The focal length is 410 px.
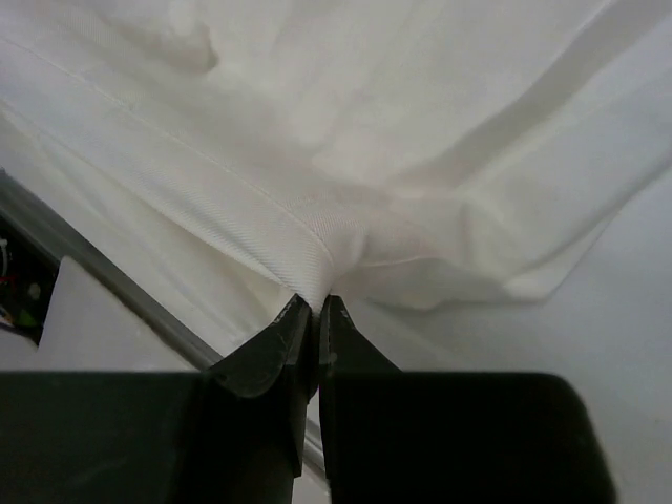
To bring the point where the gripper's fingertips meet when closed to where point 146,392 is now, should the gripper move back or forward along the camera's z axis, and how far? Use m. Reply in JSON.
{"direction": "back", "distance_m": 0.115}

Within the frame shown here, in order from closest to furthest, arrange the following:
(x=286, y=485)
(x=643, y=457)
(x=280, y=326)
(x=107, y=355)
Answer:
(x=286, y=485)
(x=280, y=326)
(x=643, y=457)
(x=107, y=355)

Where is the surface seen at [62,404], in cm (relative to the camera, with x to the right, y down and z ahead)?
(-2.3, 1.2, 3.4)

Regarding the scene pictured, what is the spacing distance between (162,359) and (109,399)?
0.388 meters

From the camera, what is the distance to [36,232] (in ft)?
1.533

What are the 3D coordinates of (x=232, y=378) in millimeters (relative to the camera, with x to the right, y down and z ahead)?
(-19, 22, 75)

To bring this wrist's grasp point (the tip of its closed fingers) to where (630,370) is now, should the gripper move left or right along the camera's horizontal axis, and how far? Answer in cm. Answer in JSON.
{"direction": "right", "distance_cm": 16.7}

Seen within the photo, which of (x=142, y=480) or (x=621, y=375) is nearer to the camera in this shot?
(x=142, y=480)

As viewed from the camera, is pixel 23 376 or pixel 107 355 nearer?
pixel 23 376

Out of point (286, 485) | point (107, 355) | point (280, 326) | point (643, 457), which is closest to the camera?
point (286, 485)

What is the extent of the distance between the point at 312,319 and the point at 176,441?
97 mm

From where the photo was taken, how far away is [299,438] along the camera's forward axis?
0.105 meters

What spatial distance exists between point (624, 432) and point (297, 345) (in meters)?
0.225

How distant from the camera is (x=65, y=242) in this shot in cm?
44.3

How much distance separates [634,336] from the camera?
0.721 ft

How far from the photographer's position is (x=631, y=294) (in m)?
0.219

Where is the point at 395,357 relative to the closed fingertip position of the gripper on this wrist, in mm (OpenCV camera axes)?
(44, 47, 114)

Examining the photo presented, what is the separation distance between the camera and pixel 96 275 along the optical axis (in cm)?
42.3

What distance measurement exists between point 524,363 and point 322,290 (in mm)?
160

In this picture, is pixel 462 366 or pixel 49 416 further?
pixel 462 366

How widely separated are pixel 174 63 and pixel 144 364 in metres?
0.276

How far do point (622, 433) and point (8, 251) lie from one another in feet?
2.042

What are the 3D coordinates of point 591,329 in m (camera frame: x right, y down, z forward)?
(0.143, 0.040, 0.228)

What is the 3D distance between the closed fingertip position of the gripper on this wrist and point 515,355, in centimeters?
14.9

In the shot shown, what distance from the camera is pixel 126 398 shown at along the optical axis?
34 millimetres

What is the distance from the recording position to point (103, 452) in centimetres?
3.1

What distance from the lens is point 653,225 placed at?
0.695 ft
